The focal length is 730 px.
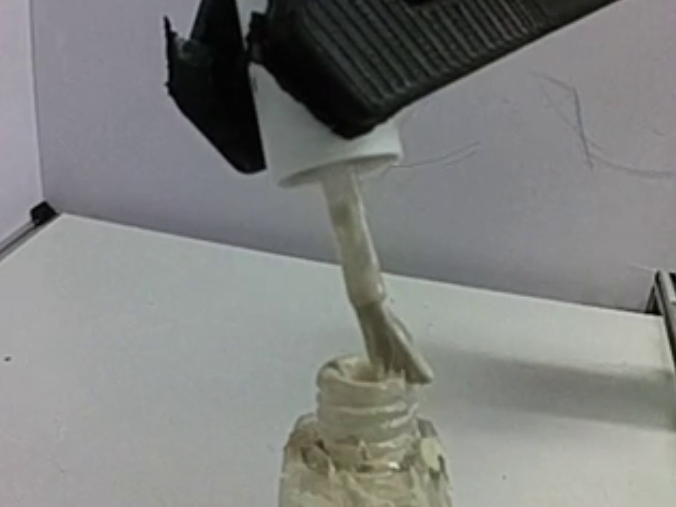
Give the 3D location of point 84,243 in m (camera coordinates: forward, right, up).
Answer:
(0.799, -0.288, 0.008)

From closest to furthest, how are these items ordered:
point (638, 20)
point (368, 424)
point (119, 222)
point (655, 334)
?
point (368, 424), point (638, 20), point (655, 334), point (119, 222)

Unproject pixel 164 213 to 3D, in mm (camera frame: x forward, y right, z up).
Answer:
(859, -208, 46)

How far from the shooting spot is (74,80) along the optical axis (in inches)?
31.96

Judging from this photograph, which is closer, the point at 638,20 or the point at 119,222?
the point at 638,20

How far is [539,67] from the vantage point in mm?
672

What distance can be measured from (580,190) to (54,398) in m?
0.537

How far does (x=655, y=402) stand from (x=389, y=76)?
0.603 metres

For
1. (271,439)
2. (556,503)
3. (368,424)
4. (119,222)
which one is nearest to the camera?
(368,424)

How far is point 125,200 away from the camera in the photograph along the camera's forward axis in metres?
0.866

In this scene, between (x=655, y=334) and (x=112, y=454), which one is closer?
(x=112, y=454)

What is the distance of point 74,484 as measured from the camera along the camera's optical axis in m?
0.488

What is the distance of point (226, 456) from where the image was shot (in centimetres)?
52.9

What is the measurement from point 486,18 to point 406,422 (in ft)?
0.164

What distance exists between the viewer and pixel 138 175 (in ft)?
2.777

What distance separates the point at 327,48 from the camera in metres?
0.072

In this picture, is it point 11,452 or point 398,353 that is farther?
point 11,452

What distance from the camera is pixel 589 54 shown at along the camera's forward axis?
25.70 inches

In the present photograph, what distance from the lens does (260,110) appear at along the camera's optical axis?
3.15 inches

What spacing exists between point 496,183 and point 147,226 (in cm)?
42.4

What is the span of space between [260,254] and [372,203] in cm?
13.5

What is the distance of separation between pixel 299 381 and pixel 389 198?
0.816ft

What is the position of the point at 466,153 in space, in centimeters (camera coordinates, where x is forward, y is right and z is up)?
(73.1, 13.1, 10.1)
